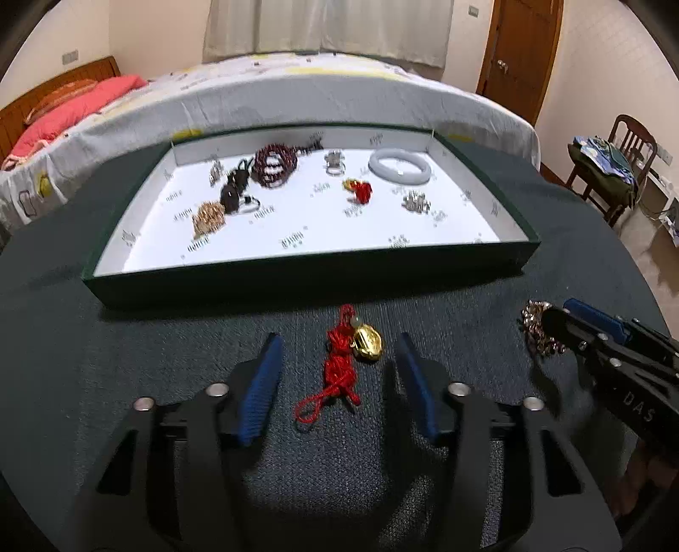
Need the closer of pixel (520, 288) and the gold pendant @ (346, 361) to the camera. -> The gold pendant @ (346, 361)
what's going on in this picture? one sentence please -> a gripper is reaching over a dark surface toward a red knotted cord with a shiny gold charm, with a shallow box of small jewelry pieces behind it and a bed in the background.
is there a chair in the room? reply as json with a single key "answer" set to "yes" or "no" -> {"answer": "yes"}
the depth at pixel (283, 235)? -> 0.182 m
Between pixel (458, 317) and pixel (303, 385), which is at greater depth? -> Pixel (458, 317)
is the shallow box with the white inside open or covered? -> open
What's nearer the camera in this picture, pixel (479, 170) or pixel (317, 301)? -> Pixel (317, 301)
